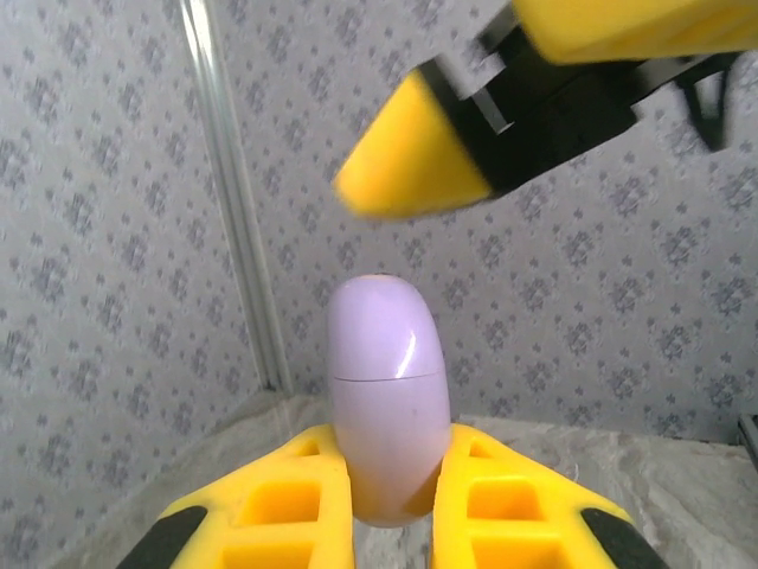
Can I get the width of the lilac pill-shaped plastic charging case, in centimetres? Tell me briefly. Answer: Looks like 2.0 centimetres.
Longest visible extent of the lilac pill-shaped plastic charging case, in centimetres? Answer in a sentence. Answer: It measures roughly 4.3 centimetres.
